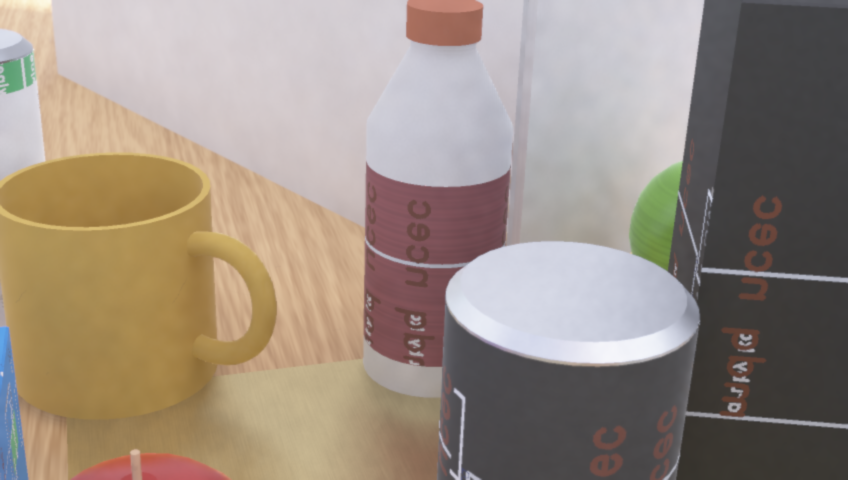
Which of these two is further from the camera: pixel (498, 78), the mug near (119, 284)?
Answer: pixel (498, 78)
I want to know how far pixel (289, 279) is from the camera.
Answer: 584mm
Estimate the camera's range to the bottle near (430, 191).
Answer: 442mm
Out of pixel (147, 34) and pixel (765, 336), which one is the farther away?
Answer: pixel (147, 34)
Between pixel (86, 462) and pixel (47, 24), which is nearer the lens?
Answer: pixel (86, 462)
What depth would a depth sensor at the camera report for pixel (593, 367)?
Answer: 299mm
